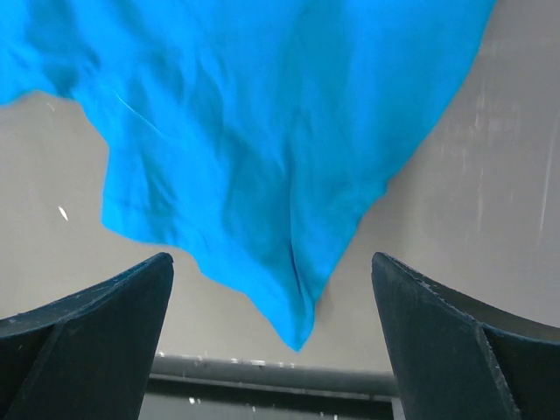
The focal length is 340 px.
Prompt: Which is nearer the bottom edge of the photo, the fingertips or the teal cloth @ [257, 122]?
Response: The fingertips are nearer the bottom of the photo than the teal cloth @ [257, 122].

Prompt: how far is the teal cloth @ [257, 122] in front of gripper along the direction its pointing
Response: Roughly 6.8 cm ahead of the tips.

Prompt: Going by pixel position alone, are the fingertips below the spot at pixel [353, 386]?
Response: No.

